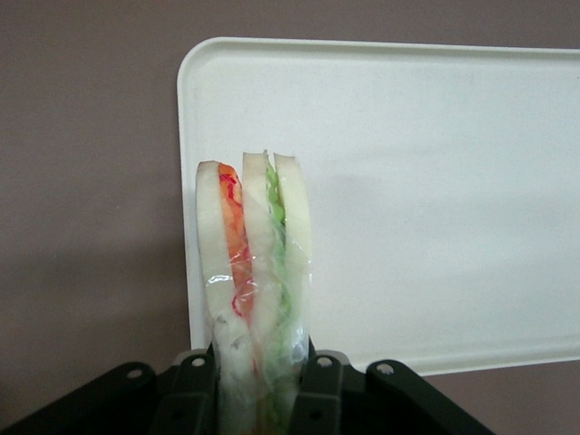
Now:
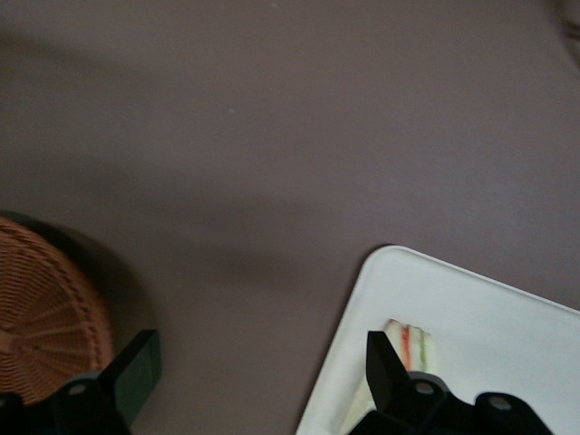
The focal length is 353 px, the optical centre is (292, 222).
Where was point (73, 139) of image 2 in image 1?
out of view
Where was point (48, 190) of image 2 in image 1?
out of view
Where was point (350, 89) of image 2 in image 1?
out of view
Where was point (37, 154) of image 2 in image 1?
out of view
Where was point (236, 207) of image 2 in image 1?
out of view
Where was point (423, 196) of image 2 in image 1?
out of view
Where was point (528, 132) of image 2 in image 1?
out of view
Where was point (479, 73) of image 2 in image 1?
out of view
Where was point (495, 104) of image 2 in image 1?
out of view
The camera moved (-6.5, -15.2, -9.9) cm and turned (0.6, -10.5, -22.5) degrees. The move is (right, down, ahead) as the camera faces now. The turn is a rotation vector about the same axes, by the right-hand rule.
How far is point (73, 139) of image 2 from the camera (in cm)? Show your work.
Same point in image 1: out of view, so can't triangulate
Depth by eye ≈ 38.0 cm
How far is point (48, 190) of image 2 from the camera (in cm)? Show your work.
Same point in image 1: out of view, so can't triangulate
Depth by eye ≈ 38.7 cm
